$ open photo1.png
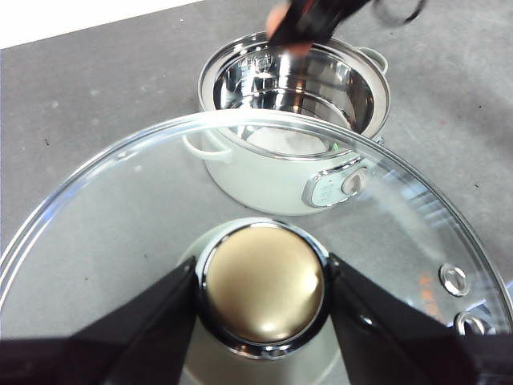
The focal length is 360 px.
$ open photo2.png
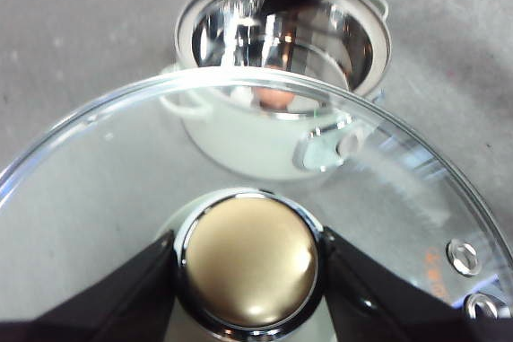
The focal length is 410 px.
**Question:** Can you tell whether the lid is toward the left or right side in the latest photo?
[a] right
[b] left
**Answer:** b

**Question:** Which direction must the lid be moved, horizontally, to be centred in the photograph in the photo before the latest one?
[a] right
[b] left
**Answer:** a

